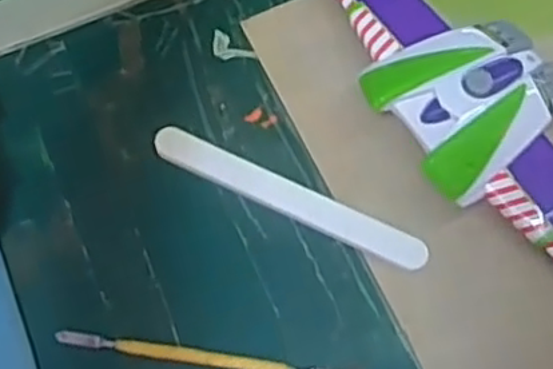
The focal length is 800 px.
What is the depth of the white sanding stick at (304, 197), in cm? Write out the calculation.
Endpoints: (154, 135), (426, 261)
Real span ≈ 18.1 cm
Span in pixels = √((426 − 154)² + (261 − 135)²) = 300 px
Depth = focal length × real span / span in pixels = 800 × 18.1 / 300 = 48.3 cm
